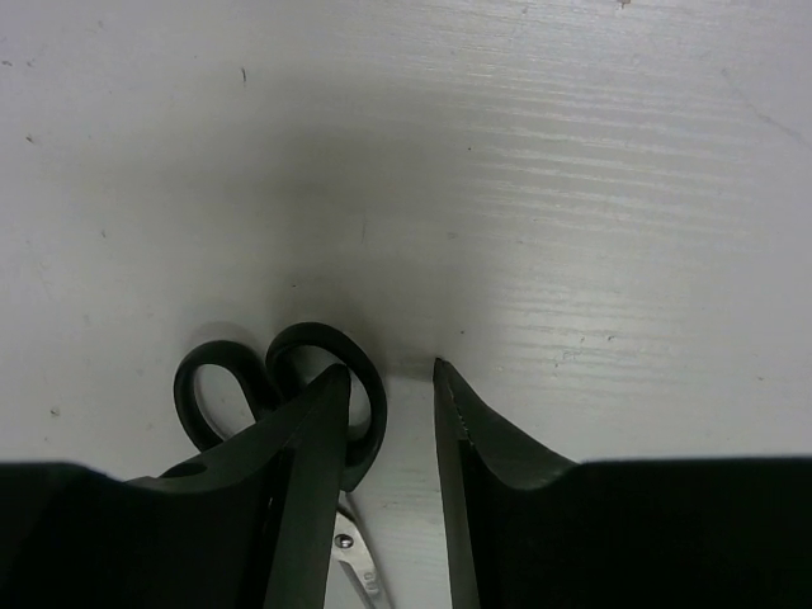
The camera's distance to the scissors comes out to 14 centimeters.
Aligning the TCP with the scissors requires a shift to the left.
